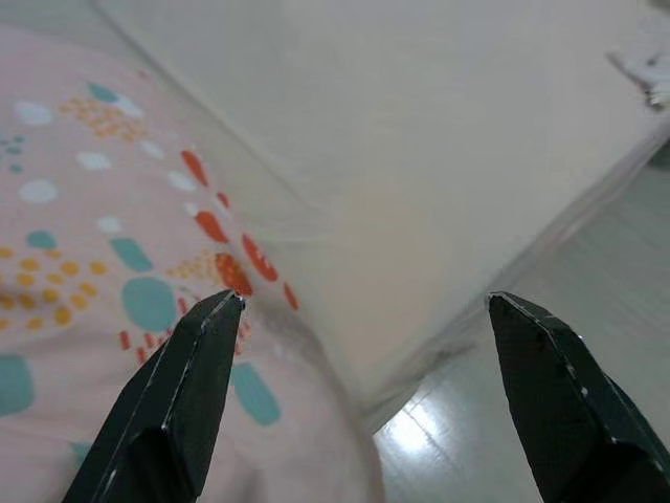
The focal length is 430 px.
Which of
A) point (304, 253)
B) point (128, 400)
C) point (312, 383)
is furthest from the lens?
point (304, 253)

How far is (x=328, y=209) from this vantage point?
509 millimetres

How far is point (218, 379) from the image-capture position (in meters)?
0.095

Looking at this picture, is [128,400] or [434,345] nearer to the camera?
[128,400]

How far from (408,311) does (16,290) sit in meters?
0.351

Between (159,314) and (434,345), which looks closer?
(159,314)

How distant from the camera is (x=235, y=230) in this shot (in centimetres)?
34.7

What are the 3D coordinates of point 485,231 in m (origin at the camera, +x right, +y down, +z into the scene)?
(0.189, -0.025, 0.539)

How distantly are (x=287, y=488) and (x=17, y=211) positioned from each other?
8.44 inches

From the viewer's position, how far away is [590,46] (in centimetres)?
83.4

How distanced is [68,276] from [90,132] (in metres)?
0.139

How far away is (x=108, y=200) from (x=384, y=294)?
11.39 inches

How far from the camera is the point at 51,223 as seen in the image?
24.2 cm

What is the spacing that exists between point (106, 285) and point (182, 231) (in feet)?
0.234

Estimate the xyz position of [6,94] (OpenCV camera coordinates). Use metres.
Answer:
(-0.234, -0.110, 0.299)

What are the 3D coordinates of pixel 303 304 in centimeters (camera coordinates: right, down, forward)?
(-3.5, 5.6, 44.2)

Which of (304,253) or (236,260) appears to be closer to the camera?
(236,260)

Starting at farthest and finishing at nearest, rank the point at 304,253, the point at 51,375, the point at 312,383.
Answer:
1. the point at 304,253
2. the point at 312,383
3. the point at 51,375

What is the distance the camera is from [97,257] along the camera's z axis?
24.0 centimetres

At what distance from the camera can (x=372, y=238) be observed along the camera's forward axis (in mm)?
499

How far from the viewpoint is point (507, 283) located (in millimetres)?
534

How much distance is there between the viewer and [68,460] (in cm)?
17.2

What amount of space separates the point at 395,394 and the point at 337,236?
7.46 inches
